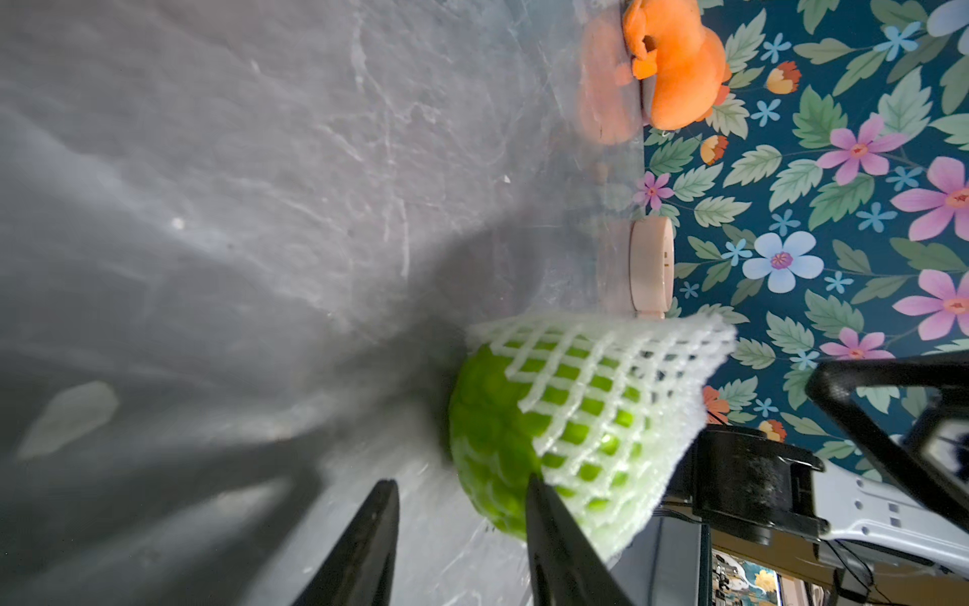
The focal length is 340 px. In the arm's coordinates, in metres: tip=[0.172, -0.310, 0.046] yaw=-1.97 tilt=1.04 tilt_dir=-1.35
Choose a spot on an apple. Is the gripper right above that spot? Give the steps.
Apple: at (487, 420)
Going straight down, the gripper lands at: (381, 465)
Offset right in the image ≈ 0.017 m
Offset up in the image ≈ 0.016 m
Image right, in the arm's axes = (cos(yaw), sin(yaw)) = (cos(-1.97), sin(-1.97)) = (-0.389, -0.921)
Image up, in the arm's axes = (-sin(yaw), cos(yaw)) = (0.921, -0.389)
Move = offset right × image right + offset up × image up = 0.017 × (-0.389, -0.921) + 0.016 × (0.921, -0.389) = (0.008, -0.022) m
Goal = tip + move = (0.172, -0.310) + (0.008, -0.022) = (0.180, -0.332) m
Length of the move = √(0.008² + (-0.022)²) = 0.023 m
Lined up (within 0.02 m)? 0.023 ≥ 0.02, so no
